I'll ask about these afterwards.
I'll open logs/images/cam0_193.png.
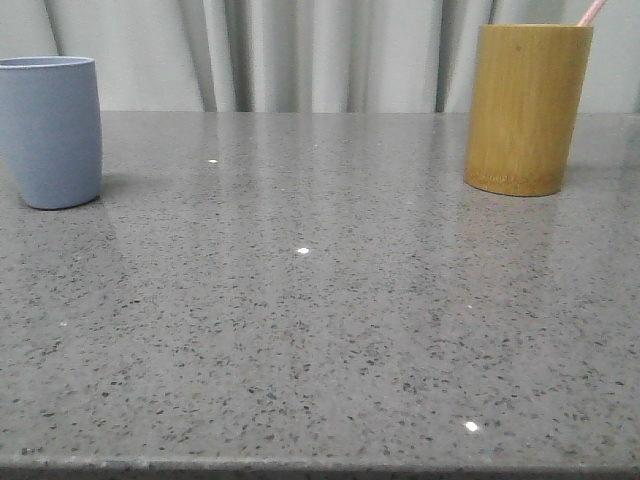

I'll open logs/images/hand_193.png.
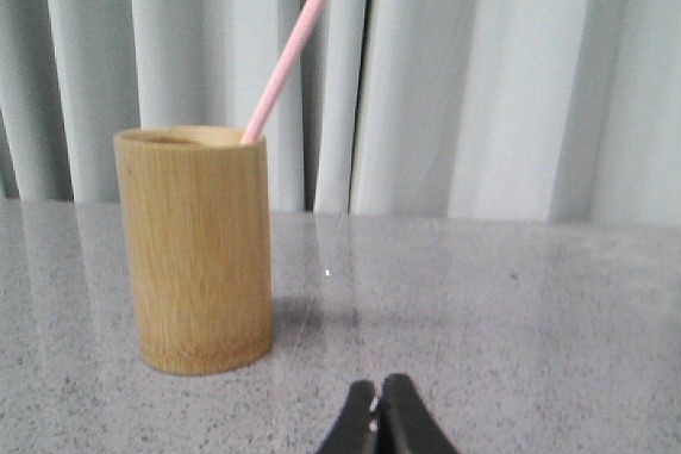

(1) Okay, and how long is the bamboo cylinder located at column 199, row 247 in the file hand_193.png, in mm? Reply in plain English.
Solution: The span of the bamboo cylinder located at column 199, row 247 in the file hand_193.png along its longest direction is 150 mm.
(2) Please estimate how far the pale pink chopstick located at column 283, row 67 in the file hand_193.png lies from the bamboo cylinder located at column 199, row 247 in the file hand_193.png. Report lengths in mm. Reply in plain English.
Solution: The estimated distance from the bamboo cylinder located at column 199, row 247 in the file hand_193.png to the pale pink chopstick located at column 283, row 67 in the file hand_193.png is 104 mm.
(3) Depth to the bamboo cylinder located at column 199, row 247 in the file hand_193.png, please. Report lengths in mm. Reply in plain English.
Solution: The distance from the camera to the bamboo cylinder located at column 199, row 247 in the file hand_193.png is 310 mm.
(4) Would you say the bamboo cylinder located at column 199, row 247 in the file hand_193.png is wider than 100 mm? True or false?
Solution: False.
